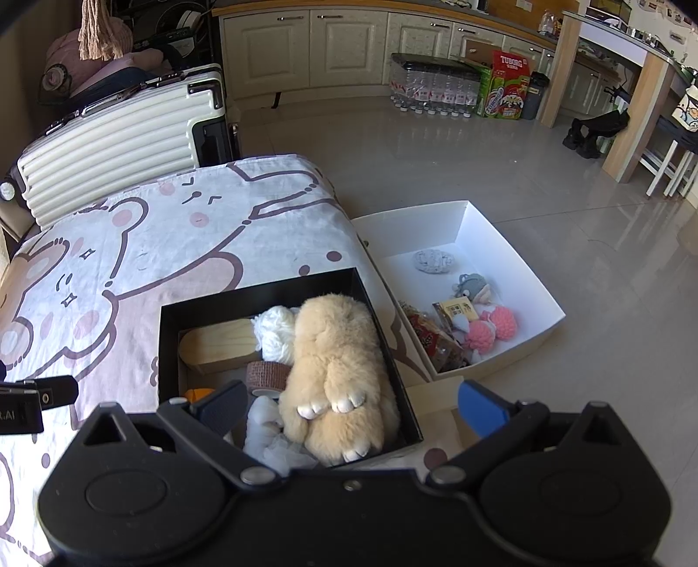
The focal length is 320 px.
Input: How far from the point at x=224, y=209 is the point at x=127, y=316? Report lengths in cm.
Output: 22.9cm.
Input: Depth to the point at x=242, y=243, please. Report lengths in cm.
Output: 42.8cm.
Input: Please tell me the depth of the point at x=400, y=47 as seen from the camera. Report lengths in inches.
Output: 45.5in.
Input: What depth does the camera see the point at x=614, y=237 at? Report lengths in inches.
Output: 31.9in.
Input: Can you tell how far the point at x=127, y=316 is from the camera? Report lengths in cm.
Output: 34.4cm.
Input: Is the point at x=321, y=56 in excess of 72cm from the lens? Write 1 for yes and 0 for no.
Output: 1
